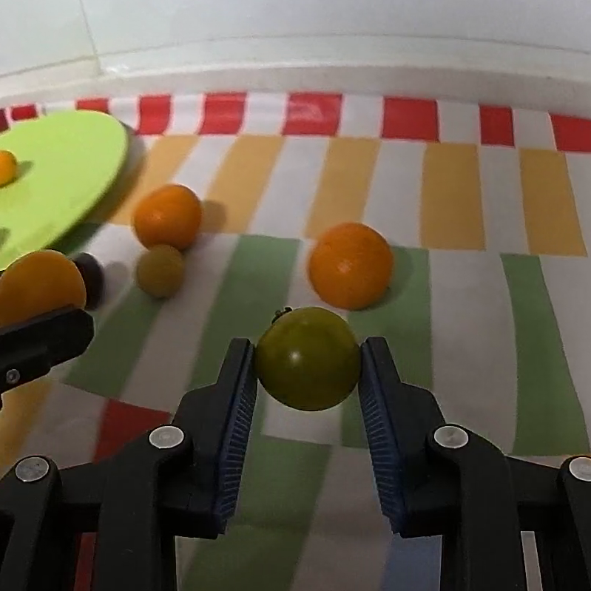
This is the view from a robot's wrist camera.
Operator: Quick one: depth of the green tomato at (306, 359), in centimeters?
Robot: I'd estimate 11.0 centimeters.
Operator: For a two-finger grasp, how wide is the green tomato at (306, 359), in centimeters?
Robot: It's about 2.7 centimeters across.
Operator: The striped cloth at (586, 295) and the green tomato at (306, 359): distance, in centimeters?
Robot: Somewhere around 17.4 centimeters.
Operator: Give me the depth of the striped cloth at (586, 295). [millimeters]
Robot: Looks like 205 millimeters.
